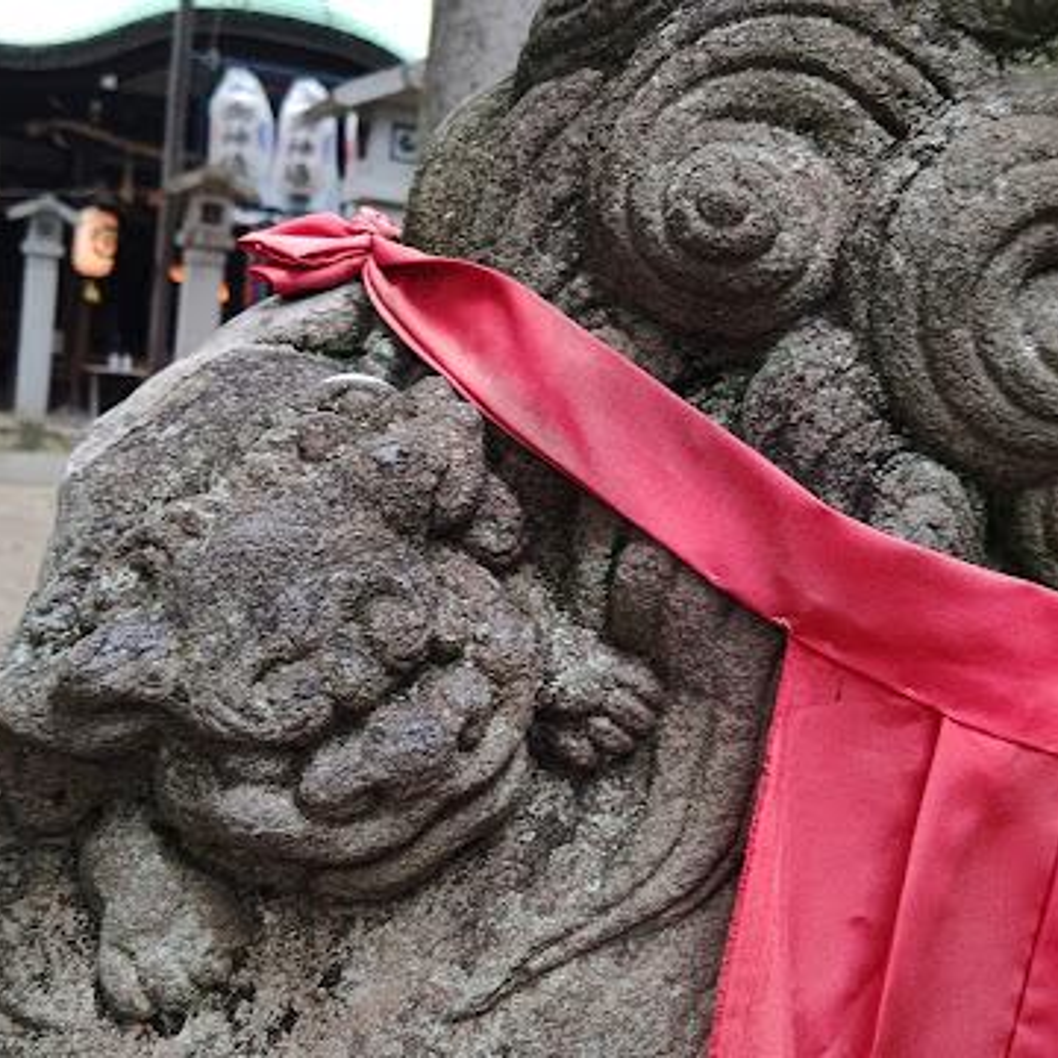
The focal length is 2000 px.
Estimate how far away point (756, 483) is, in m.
0.850
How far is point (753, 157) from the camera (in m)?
0.849
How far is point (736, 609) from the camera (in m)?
0.859
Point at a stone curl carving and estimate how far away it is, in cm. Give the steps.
Location: (1000, 292)
Edge pixels: (994, 107), (1012, 483)
Span in the image = √((1012 − 994)² + (483 − 107)²) = 376 px
Physical span ≈ 15.9 cm
Distance = focal length × physical span / span in the image = 2000 × 15.9 / 376 = 84.6 cm
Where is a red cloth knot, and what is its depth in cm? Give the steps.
Location: (324, 251)
Edge pixels: (251, 265), (418, 254)
Span in the image = √((418 − 251)² + (265 − 254)²) = 167 px
Physical span ≈ 7.5 cm
Distance = focal length × physical span / span in the image = 2000 × 7.5 / 167 = 89.8 cm
